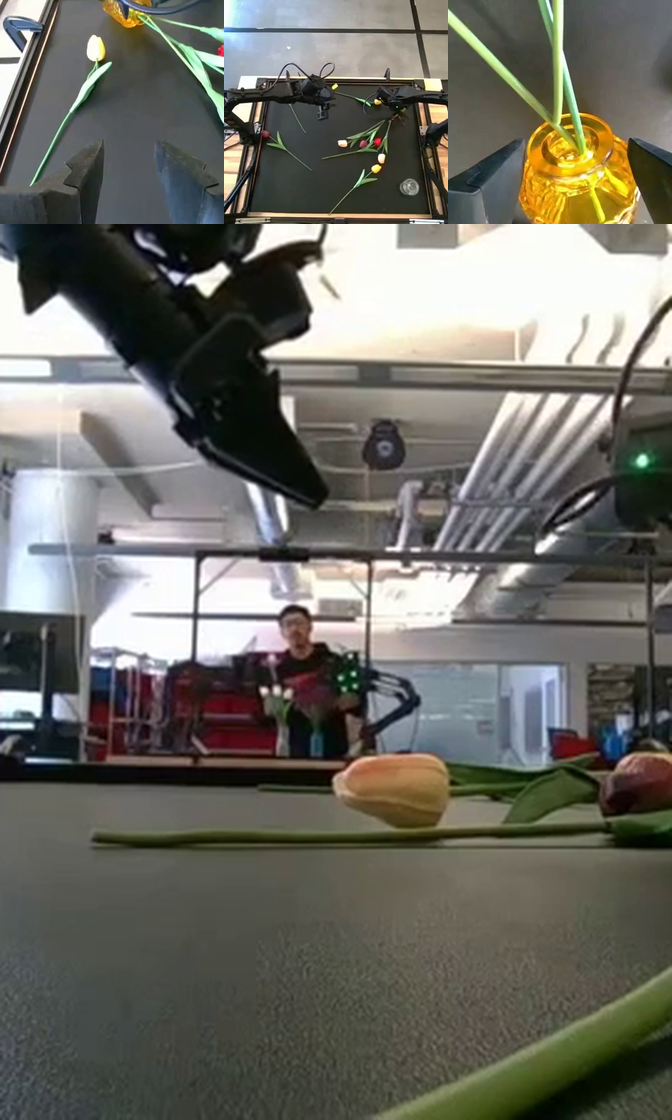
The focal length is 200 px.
What lateral correction lines the TCP up with the amber vase at 573,168?
Left by 5 mm.
distance camera the amber vase at 573,168
100 mm.
